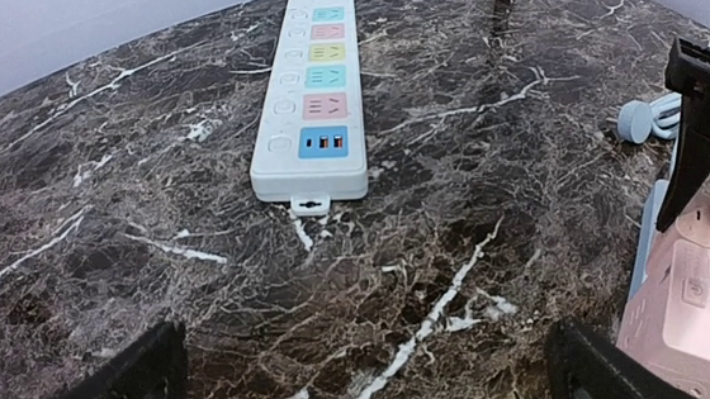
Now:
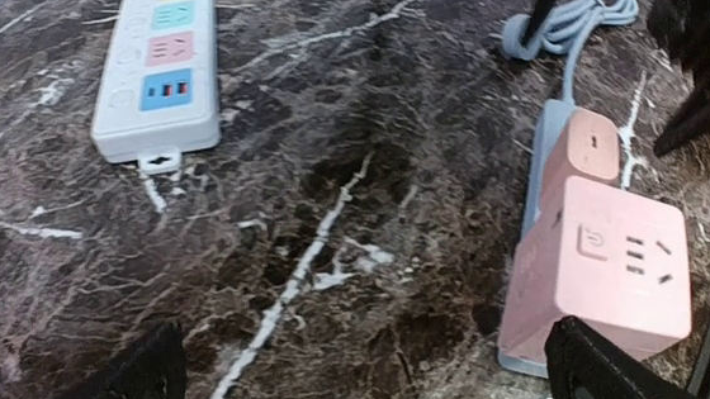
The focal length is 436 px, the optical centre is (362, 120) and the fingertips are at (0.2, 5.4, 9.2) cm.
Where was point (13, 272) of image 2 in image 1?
[151, 284]
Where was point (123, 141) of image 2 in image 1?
[279, 182]
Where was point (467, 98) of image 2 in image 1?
[585, 175]
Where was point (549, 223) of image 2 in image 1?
[658, 280]
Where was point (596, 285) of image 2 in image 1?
[695, 327]
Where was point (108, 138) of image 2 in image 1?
[266, 178]
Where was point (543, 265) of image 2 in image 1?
[651, 313]
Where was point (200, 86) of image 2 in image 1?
[355, 143]
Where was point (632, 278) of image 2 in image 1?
out of view
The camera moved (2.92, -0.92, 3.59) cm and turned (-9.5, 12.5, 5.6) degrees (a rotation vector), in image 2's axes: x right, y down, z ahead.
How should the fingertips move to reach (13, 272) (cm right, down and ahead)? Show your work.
In image 1: (151, 284)
Lens distortion: too large to triangulate
Depth by eye ≈ 18.9 cm
Right of the camera ≈ -20.7 cm
Down from the camera ≈ 9.0 cm
From the fingertips = (right, down, depth) - fingertips = (-20.7, 9.0, 18.9) - (0.2, 5.4, 9.2) = (-20.9, 3.6, 9.7) cm
Would closing now pinch that exact spot? no
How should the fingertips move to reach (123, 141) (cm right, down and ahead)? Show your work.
In image 1: (279, 182)
Lens distortion: too large to triangulate
Depth by eye ≈ 23.2 cm
Right of the camera ≈ -14.2 cm
Down from the camera ≈ 1.2 cm
From the fingertips = (right, down, depth) - fingertips = (-14.2, 1.2, 23.2) - (0.2, 5.4, 9.2) = (-14.4, -4.2, 14.0) cm
Would closing now pinch that exact spot? no
